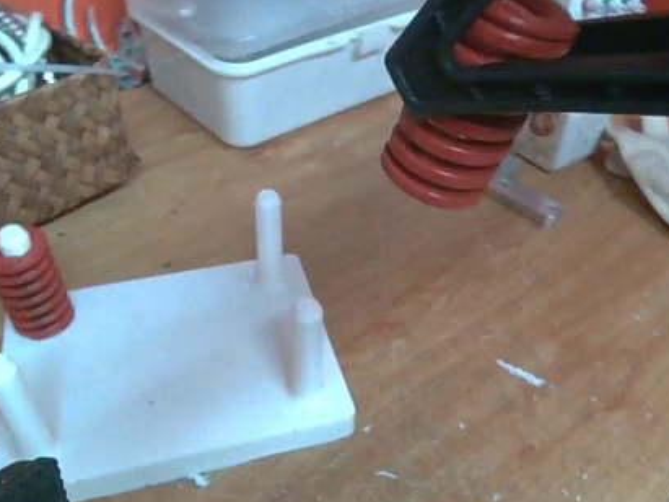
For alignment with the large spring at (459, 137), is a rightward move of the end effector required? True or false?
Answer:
True
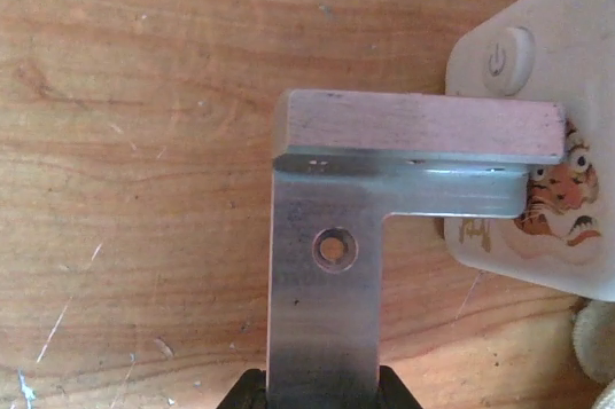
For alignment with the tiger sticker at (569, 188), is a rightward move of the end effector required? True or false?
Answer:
True
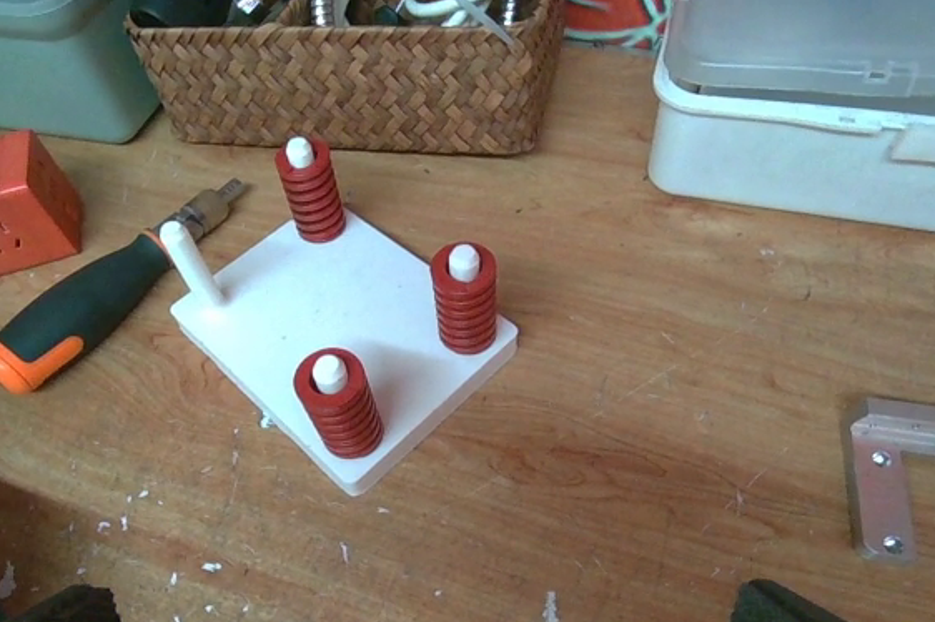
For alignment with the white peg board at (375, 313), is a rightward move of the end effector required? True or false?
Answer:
False
